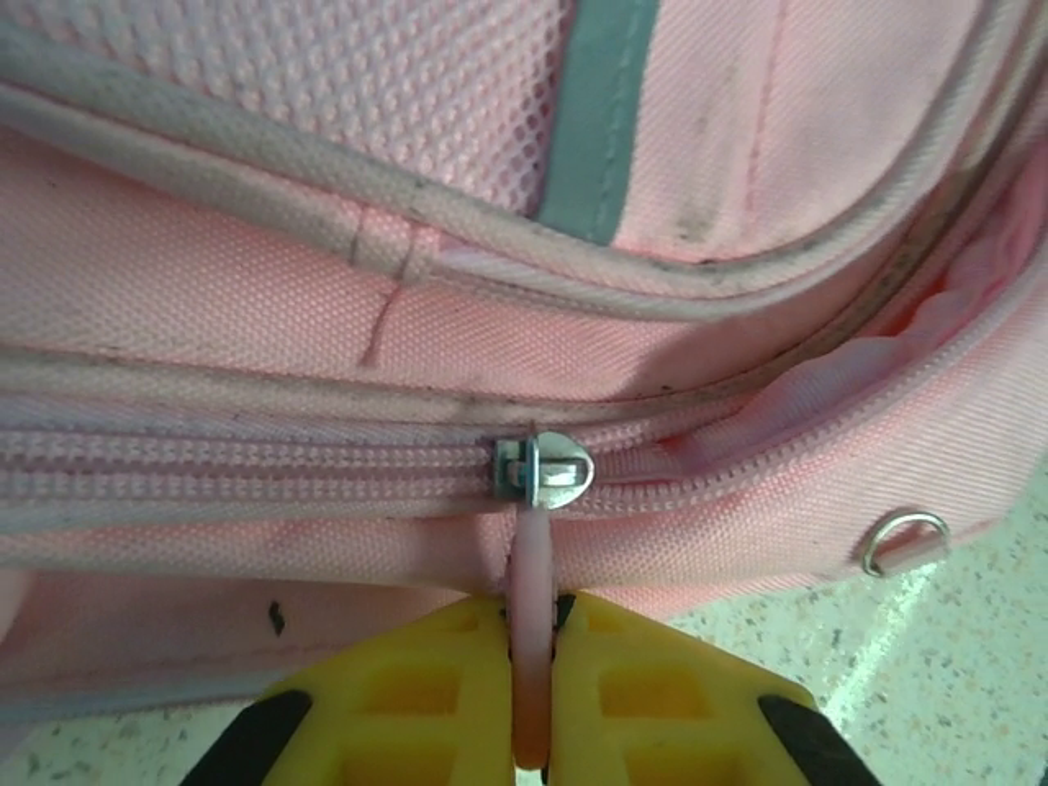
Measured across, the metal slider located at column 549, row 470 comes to 1.3 centimetres.
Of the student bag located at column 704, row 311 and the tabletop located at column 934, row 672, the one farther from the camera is the tabletop.
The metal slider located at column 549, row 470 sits 8.2 centimetres from the camera.
